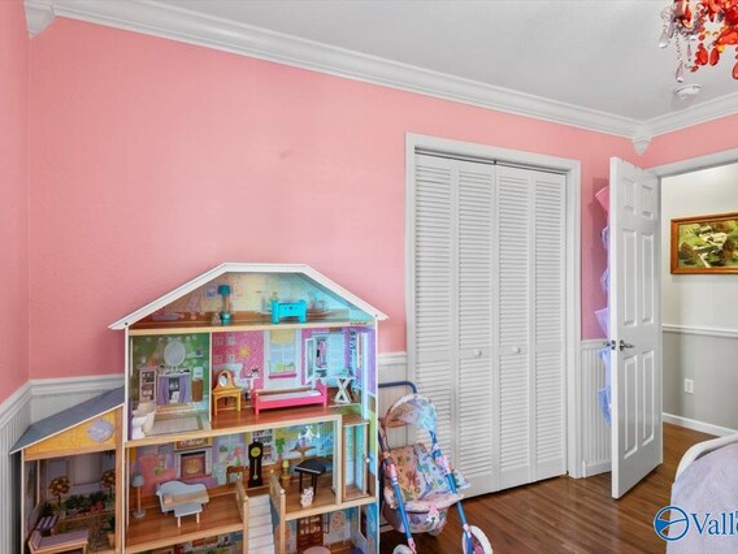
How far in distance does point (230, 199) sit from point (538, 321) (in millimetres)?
2120

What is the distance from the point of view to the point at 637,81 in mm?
2740

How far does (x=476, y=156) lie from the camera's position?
288 centimetres

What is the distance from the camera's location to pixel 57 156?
1.91 m

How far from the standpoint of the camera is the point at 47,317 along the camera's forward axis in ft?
6.16

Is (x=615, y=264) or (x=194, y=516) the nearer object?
(x=194, y=516)

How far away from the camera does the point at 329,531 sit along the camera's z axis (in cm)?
231

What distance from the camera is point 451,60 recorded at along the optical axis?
98.9 inches

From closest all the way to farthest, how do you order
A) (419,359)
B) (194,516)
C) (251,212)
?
(194,516)
(251,212)
(419,359)

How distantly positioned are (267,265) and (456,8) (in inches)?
54.6

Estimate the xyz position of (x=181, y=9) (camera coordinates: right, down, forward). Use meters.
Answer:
(-0.83, -1.18, 2.06)

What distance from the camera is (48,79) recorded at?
190 centimetres

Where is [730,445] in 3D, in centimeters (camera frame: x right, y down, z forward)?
(135, 63, 173)

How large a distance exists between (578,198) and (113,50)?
2.84m

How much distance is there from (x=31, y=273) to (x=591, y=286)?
3250mm

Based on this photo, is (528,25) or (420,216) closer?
(528,25)

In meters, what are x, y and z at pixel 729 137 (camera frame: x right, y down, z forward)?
(2.34, -0.91, 3.00)

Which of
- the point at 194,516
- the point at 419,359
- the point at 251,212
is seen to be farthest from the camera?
the point at 419,359

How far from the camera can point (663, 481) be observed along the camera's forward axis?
317 centimetres

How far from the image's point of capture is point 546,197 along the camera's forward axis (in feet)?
10.3

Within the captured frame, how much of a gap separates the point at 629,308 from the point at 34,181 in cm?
332

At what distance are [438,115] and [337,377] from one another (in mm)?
1631

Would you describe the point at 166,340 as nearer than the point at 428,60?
Yes
